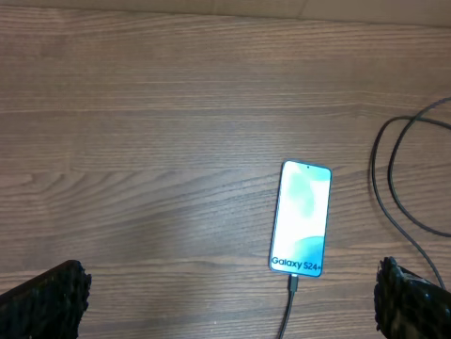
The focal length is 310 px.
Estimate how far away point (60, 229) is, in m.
0.394
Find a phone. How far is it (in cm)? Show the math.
Pixel: (304, 187)
Edge pixels: (294, 273), (309, 164)
Size in pixels = sqrt((309 - 294)^2 + (273 - 164)^2) = 110 px
Physical size: about 15.6 cm
Distance = focal length * physical size / size in pixels = 310 * 15.6 / 110 = 44.0 cm
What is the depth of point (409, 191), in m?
0.477
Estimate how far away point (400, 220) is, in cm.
46.5
